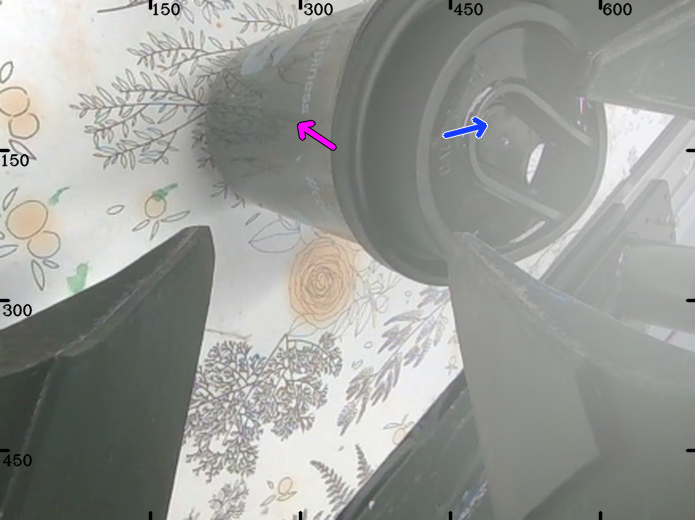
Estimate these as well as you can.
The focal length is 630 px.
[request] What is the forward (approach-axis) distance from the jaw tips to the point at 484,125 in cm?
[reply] I'd say 3.1 cm.
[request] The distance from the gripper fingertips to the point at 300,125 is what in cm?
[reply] About 3.9 cm straight-line.
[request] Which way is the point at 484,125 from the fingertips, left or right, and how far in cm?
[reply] About 4.0 cm to the right, I think.
